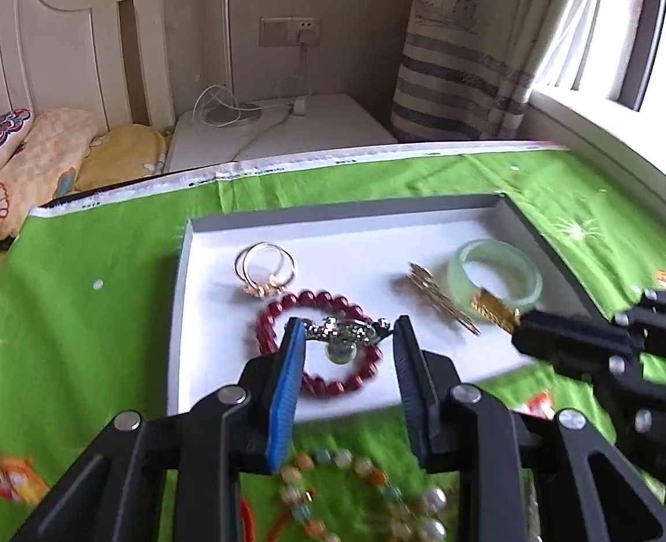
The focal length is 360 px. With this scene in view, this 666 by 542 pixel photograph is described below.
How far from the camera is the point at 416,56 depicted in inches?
27.56

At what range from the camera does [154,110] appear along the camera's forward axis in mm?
809

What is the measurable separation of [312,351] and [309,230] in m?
0.110

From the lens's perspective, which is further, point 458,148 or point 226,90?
point 226,90

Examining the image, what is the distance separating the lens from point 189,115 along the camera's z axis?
85.0cm

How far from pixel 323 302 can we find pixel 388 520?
0.479 ft

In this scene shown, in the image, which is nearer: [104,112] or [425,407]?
[425,407]

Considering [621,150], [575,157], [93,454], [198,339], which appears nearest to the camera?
[93,454]

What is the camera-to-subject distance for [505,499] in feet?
0.161

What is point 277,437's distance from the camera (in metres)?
0.076

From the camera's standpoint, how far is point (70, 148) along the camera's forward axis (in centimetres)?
63.3

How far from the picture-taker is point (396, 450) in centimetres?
17.9

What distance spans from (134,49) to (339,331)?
965 mm

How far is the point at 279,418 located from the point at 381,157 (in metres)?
0.375

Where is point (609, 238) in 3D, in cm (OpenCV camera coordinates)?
(31.6, -3.0, 31.6)

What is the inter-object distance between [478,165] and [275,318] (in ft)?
1.071

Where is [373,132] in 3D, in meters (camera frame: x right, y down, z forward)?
(0.095, -0.330, 0.801)

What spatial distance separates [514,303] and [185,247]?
24.0 cm

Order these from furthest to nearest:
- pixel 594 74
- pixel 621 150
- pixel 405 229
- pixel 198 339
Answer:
pixel 594 74 → pixel 621 150 → pixel 405 229 → pixel 198 339

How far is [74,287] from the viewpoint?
0.800 ft

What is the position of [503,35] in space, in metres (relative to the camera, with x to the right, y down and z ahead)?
(0.355, -0.486, 0.559)

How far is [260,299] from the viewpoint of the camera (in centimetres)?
24.8

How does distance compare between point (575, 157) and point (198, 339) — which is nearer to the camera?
point (198, 339)
